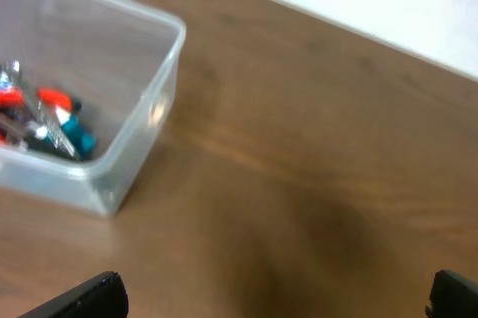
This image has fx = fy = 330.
- how far the container located at (96,48) from gripper fingers
Answer in cm.
= 40.6
